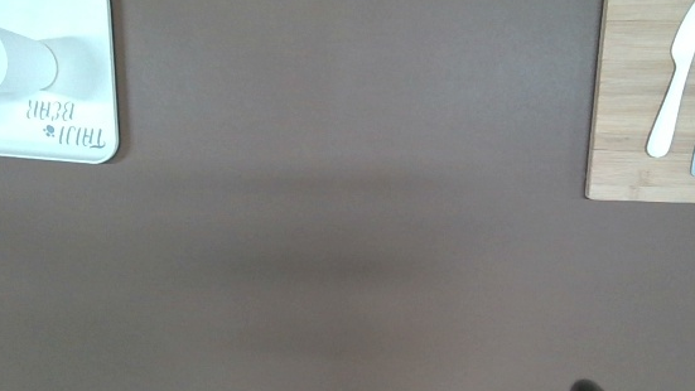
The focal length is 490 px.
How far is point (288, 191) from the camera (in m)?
0.591
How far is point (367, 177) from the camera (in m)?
0.576
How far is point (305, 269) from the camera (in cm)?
61.0
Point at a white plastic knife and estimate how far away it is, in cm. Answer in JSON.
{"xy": [690, 29], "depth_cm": 48.8}
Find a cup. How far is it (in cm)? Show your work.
Pixel: (23, 67)
Edge pixels: (22, 35), (22, 95)
Size in the image = 95 - 35 = 60 px
True size ~ 6.5 cm
Distance = focal length * true size / size in the image = 490 * 6.5 / 60 = 53.1 cm
